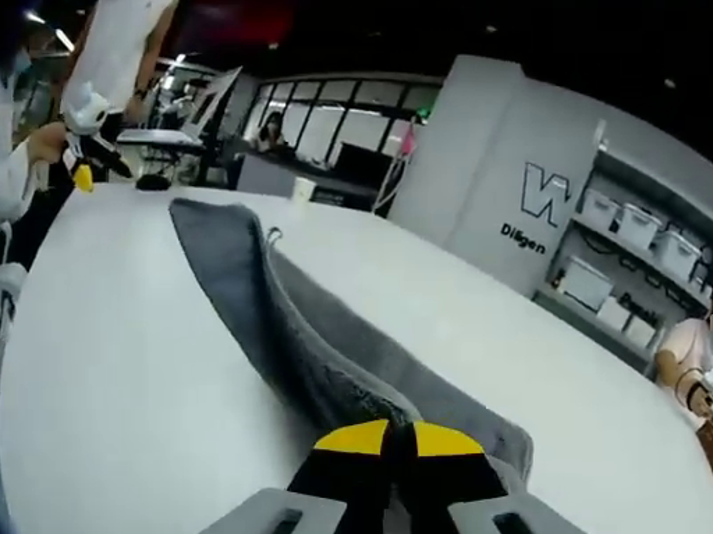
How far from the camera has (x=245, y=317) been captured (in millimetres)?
292

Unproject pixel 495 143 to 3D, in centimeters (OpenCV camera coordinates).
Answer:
(130.0, -122.4, 245.1)

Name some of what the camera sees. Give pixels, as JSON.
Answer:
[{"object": "towel", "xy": [277, 310]}]

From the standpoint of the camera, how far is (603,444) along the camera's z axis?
0.248m

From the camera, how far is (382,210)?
10.117 feet

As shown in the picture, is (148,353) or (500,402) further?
(500,402)

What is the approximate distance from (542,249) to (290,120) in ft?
16.995

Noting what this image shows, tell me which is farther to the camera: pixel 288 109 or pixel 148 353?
pixel 288 109

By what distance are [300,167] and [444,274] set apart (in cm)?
220.6

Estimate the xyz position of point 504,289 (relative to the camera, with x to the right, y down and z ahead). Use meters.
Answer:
(0.499, 0.073, 0.906)

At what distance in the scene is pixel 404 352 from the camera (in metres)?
0.334

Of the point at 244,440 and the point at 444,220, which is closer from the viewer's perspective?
the point at 244,440

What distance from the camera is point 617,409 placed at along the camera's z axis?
34.7 cm

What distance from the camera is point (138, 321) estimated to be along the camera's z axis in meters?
0.229

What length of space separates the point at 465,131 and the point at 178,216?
108.23 inches

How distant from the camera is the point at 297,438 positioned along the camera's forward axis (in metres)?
0.187

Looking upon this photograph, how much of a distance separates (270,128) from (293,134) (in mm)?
2426

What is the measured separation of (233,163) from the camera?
319.6 cm
